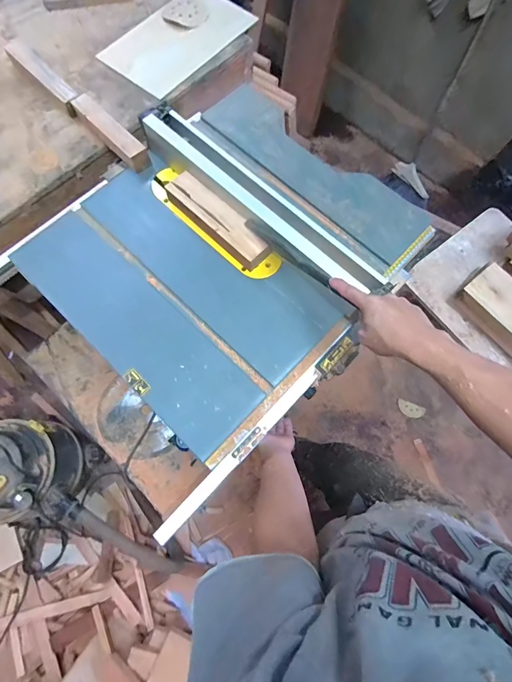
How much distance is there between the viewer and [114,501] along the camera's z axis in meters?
1.369

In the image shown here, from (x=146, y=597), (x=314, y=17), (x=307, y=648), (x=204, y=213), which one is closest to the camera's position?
(x=307, y=648)

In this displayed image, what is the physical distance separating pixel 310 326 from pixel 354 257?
5.95 inches

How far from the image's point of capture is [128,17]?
948 millimetres

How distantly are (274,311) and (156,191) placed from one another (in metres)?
0.372

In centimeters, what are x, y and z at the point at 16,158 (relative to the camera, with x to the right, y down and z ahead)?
(-55.0, -42.0, 79.5)

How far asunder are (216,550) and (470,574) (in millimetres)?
1264

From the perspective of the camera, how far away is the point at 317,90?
6.627 feet

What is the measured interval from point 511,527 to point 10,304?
6.685 ft

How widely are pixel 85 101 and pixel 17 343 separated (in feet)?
2.854

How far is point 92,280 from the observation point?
66.7cm

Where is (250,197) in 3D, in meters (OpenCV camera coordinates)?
(-0.011, -0.271, 0.654)

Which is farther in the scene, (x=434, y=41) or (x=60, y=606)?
(x=434, y=41)

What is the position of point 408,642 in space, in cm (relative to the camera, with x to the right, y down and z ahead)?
(10.1, 19.9, 22.8)

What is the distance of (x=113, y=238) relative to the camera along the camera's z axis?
0.705 m

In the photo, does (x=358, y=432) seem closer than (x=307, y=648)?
No

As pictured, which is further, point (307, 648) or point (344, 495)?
point (344, 495)

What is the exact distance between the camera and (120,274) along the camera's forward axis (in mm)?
679

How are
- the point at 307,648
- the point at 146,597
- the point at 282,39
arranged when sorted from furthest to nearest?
the point at 282,39
the point at 146,597
the point at 307,648

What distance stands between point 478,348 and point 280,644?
1216 mm

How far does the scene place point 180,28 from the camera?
0.937 m

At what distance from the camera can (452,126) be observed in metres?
1.689

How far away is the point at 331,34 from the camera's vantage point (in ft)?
5.938
